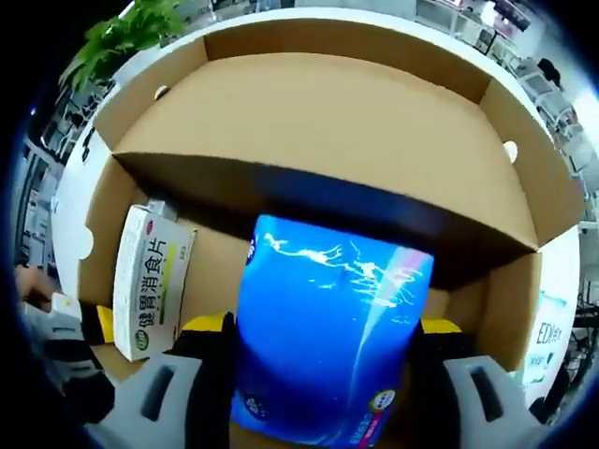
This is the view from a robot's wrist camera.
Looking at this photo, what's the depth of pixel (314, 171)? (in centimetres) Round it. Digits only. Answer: 7
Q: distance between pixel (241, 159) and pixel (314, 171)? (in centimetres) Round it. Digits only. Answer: 3
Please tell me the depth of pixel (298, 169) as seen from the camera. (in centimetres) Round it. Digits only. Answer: 7
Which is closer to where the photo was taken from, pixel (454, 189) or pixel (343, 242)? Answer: pixel (454, 189)
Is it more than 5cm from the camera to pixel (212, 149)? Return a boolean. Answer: True
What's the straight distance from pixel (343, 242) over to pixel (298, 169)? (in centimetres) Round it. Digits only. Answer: 4
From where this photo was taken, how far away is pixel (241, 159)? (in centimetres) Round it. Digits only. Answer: 8
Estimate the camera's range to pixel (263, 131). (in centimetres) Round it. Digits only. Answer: 8
